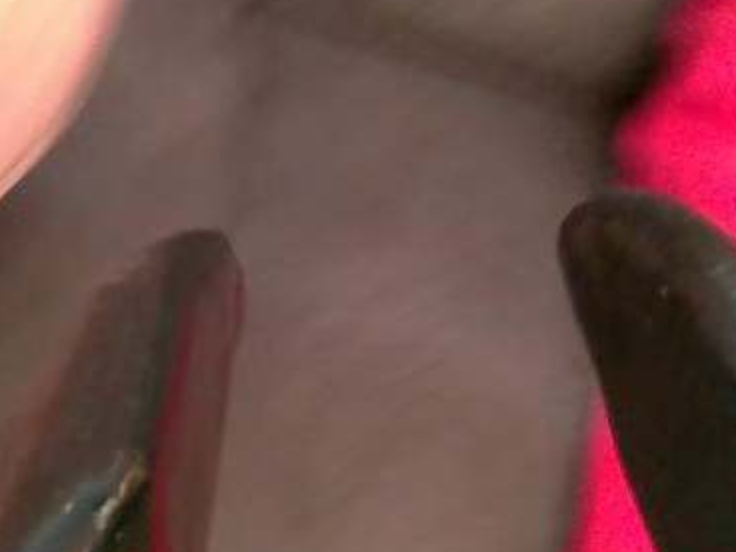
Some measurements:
Which is the closer of the two, pixel (637,301) or pixel (419,547)?
pixel (637,301)
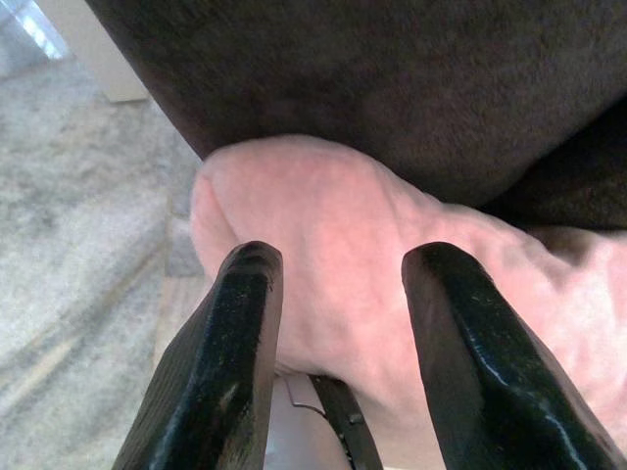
Which is the closer of the two, pixel (546,225) or pixel (341,170)?
pixel (341,170)
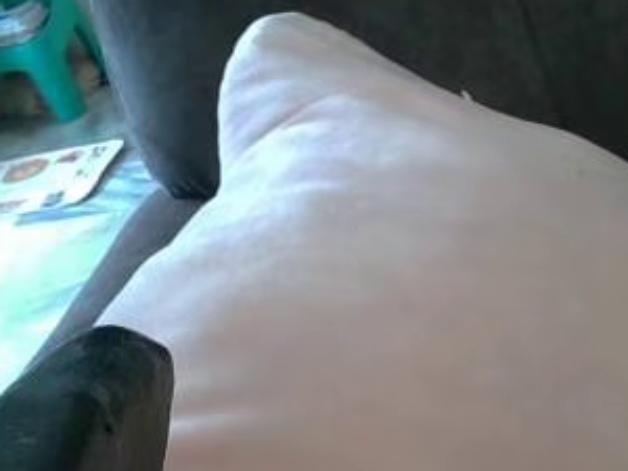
Which is the closer of the two, pixel (451,114) or pixel (70,388)?
pixel (70,388)
